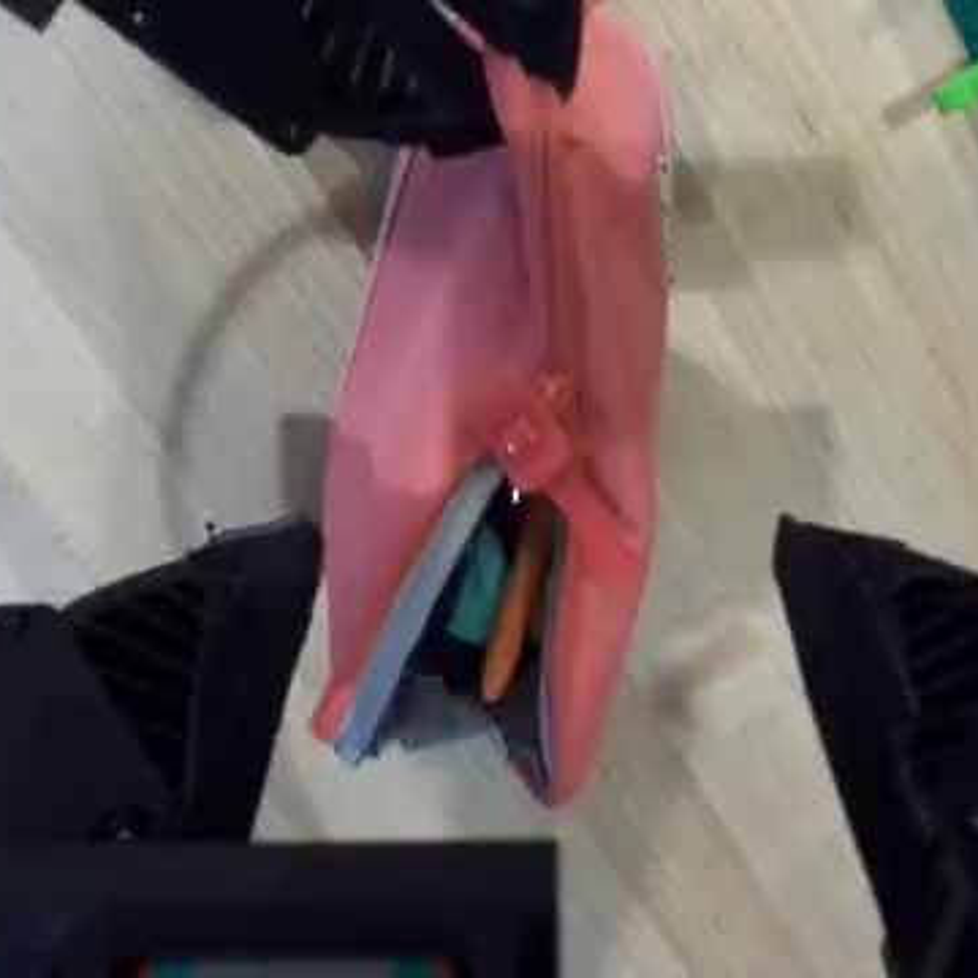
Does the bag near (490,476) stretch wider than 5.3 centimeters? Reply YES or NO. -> YES.
